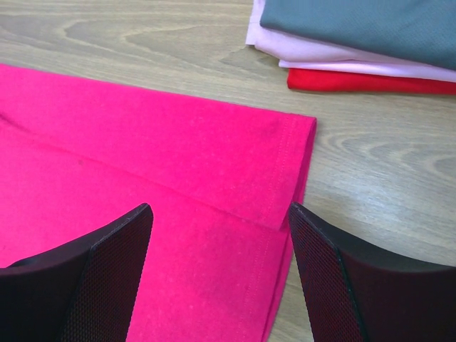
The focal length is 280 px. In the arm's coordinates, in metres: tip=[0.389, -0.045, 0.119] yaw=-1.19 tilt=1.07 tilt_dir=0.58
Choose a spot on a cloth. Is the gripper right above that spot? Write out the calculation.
Cloth: pixel (92, 149)
Spot straight below the gripper: (262, 213)
Gap right in the image ≈ -0.197 m
Gap up in the image ≈ 0.077 m
Image right, in the arm's axes = (cos(yaw), sin(yaw)) = (cos(-1.19), sin(-1.19)) = (0.372, -0.928)
Image up, in the arm's axes = (-sin(yaw), cos(yaw)) = (0.928, 0.372)
Move = gap right × image right + gap up × image up = -0.197 × (0.372, -0.928) + 0.077 × (0.928, 0.372) = (-0.002, 0.211) m
New position = tip + move = (0.389, -0.045) + (-0.002, 0.211) = (0.387, 0.166) m
Distance to move = √((-0.002)² + 0.211²) = 0.211 m
Lined up (within 0.02 m)? 0.211 ≥ 0.02, so no
